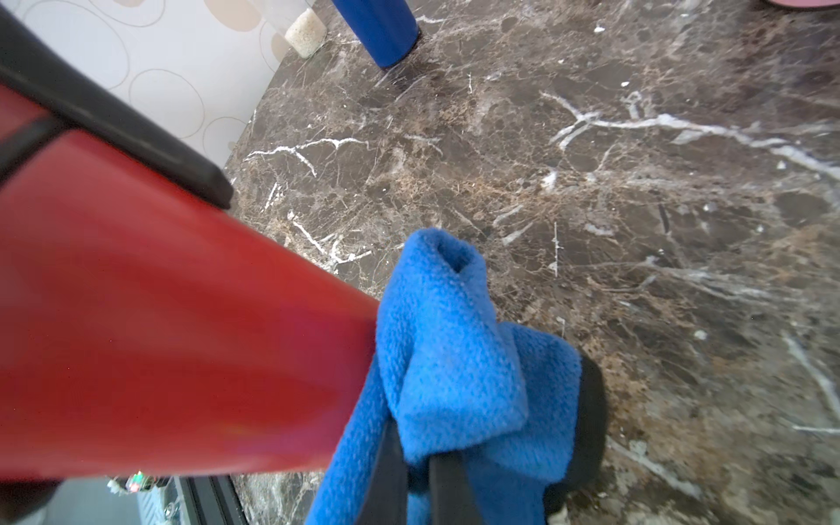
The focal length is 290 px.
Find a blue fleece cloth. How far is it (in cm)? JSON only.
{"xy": [477, 381], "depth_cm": 6.8}
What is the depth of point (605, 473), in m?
0.144
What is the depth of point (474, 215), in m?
0.230
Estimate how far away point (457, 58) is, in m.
0.298
